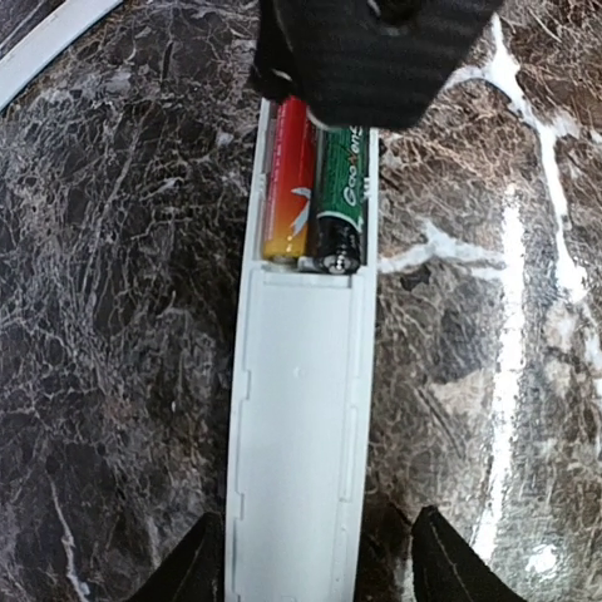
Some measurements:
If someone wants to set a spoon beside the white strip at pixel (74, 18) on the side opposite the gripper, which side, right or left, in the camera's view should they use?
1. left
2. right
1

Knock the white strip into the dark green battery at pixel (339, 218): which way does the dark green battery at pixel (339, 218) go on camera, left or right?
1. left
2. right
2

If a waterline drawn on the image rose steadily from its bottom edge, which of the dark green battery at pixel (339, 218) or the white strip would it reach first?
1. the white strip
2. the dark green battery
2

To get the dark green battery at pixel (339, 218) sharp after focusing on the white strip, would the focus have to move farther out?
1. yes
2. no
2

